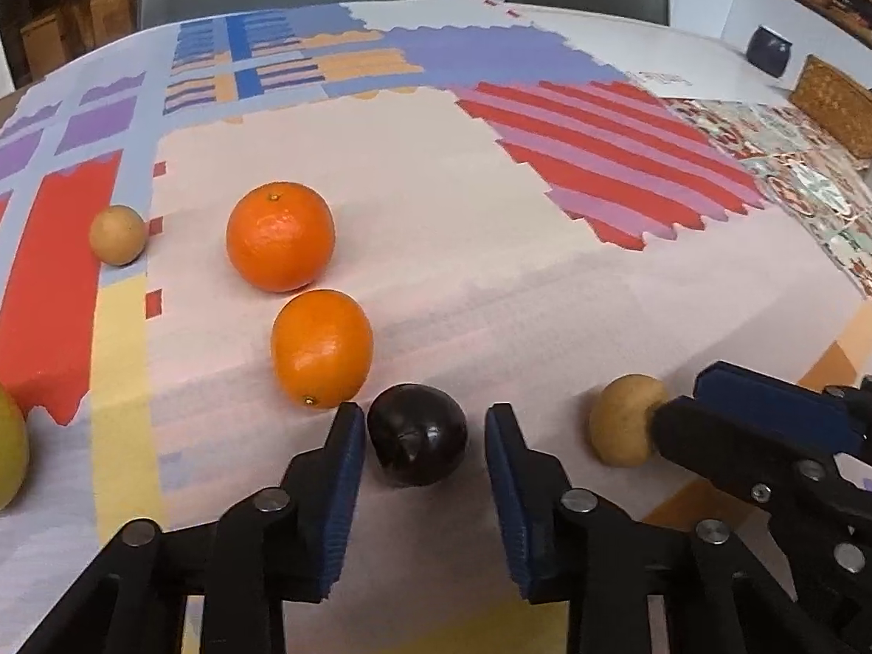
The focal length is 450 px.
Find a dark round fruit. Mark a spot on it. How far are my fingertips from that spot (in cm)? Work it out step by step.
Where the fingertips would meet: at (423, 419), depth ≈ 13.1 cm
Dark round fruit: at (414, 424), depth ≈ 11.0 cm
Forward = object depth - fingertip depth = 11.0 - 13.1 = -2.1 cm
Right of the fingertips ≈ -0.2 cm
Down from the fingertips ≈ -0.4 cm
Distance = √(forward² + right² + down²) = √((-2.1)² + (-0.2)² + (-0.4)²) = 2.1 cm
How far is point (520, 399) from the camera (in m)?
0.141
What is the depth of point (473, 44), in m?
0.360
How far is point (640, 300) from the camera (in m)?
0.174
